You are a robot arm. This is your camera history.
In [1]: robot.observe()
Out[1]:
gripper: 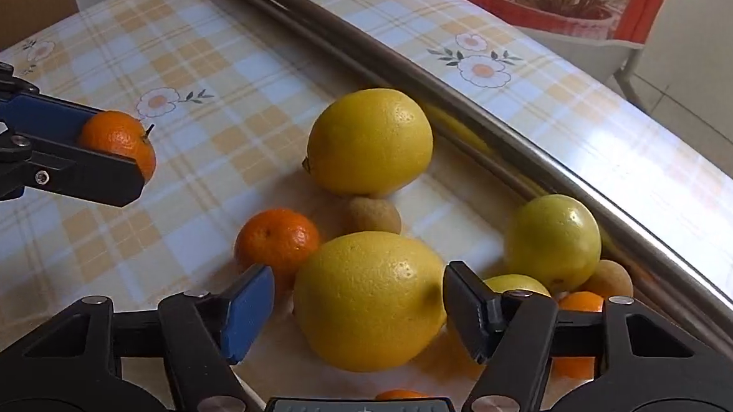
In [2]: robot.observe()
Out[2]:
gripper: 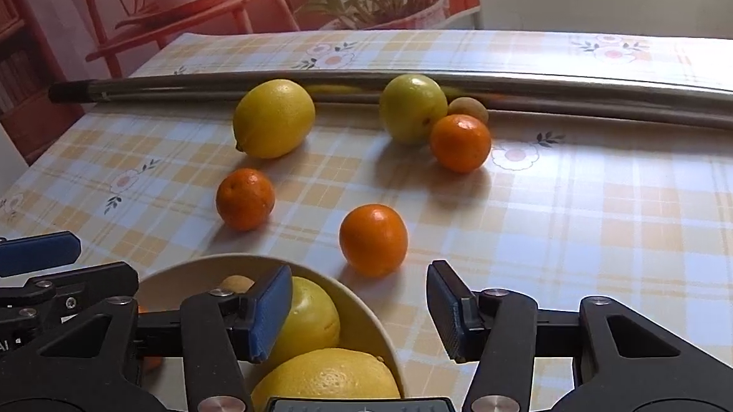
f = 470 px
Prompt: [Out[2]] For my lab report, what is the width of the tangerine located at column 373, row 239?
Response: 3.6 centimeters.

